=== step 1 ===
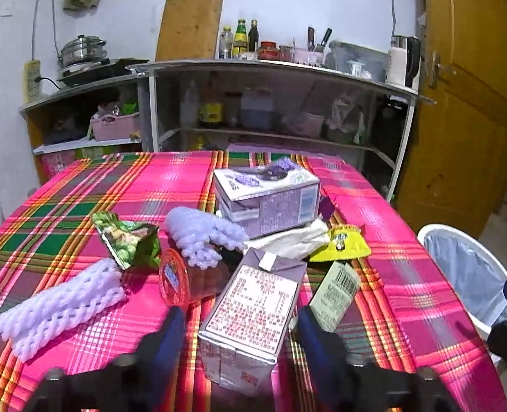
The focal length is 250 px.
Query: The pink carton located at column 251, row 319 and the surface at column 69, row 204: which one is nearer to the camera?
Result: the pink carton located at column 251, row 319
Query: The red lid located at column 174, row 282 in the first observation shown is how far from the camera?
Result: ~16 centimetres
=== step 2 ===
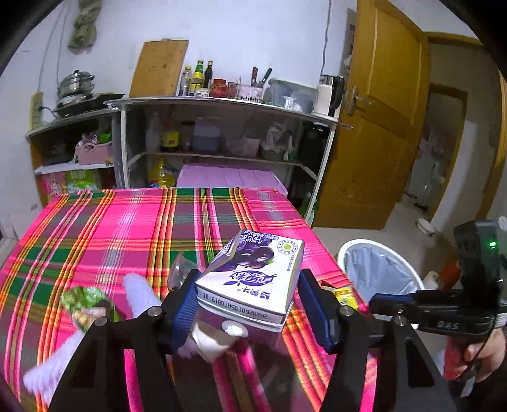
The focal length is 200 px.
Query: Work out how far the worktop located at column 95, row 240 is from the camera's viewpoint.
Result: ~23 centimetres
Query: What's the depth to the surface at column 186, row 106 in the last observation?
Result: ~95 centimetres
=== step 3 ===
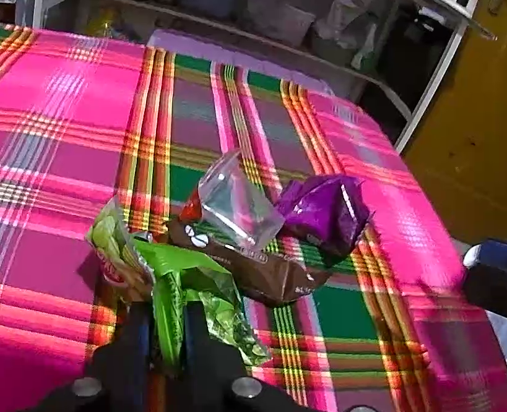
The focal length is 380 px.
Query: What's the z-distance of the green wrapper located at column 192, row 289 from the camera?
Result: ~12 centimetres
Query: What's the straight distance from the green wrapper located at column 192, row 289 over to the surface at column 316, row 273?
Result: ~10 centimetres
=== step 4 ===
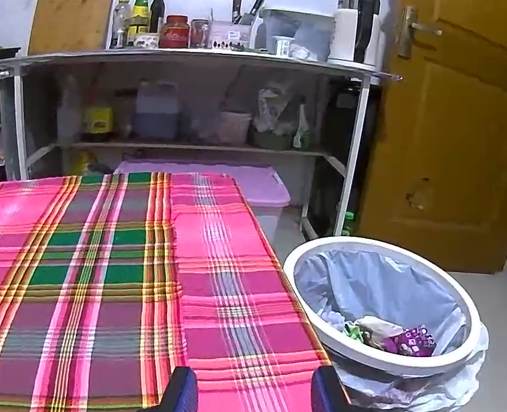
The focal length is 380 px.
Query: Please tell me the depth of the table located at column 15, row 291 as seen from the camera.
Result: ~29 centimetres
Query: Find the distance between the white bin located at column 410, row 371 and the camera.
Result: ~30 centimetres
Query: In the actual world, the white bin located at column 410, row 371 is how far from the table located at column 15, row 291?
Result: ~37 centimetres
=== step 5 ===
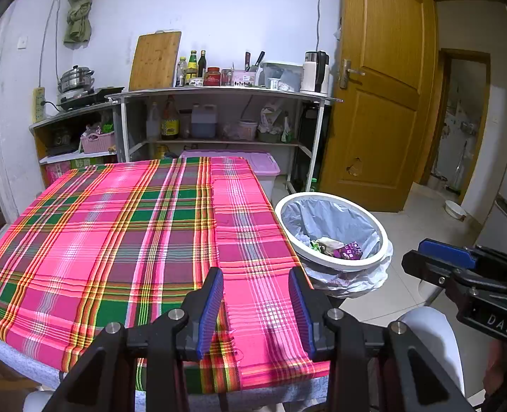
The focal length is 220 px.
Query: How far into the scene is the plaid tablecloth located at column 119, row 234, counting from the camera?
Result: ~29 centimetres
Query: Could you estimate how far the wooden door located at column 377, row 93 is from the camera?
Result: ~103 centimetres
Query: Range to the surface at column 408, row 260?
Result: ~13 centimetres
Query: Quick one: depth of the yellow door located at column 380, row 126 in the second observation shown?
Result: ~96 centimetres
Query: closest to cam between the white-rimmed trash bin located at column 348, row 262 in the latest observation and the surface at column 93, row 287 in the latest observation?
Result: the surface at column 93, row 287 in the latest observation
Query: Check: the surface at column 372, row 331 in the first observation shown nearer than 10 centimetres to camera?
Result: no
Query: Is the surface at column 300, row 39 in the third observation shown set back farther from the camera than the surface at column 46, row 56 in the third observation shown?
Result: yes
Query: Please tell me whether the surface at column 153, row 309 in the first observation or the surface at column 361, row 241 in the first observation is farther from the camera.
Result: the surface at column 361, row 241 in the first observation
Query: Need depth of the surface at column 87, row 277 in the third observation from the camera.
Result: ~15 centimetres
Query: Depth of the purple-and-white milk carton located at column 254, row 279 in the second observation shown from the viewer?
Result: ~10 centimetres
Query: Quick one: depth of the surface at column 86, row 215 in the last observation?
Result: ~32 centimetres
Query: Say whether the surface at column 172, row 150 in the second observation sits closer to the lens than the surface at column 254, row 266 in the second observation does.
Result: no
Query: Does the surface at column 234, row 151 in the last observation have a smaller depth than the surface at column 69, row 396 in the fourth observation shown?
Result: no
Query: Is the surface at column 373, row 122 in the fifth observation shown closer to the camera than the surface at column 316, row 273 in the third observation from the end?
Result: no
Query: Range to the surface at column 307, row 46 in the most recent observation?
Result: ~117 centimetres
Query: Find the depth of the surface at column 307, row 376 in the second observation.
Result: ~14 centimetres
